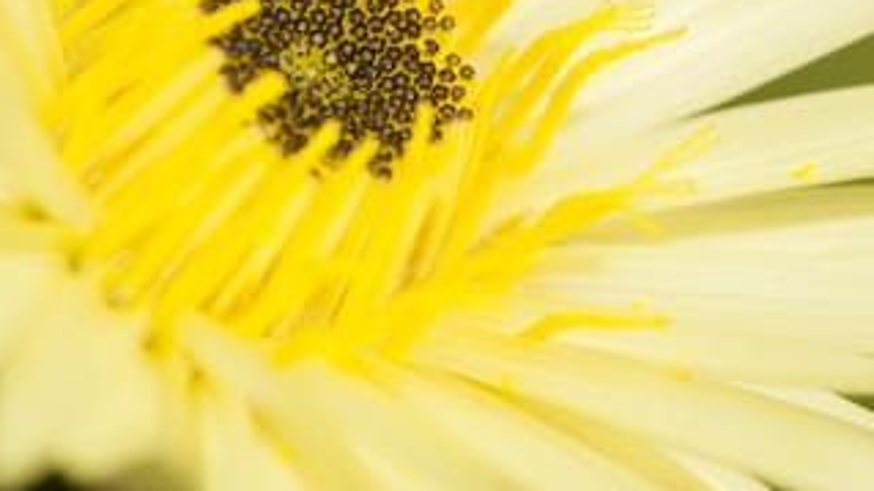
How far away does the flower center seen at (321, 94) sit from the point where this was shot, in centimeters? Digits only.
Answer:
8.4
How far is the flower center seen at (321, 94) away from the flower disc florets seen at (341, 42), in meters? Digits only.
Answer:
0.002
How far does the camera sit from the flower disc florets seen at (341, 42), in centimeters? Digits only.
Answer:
8.6
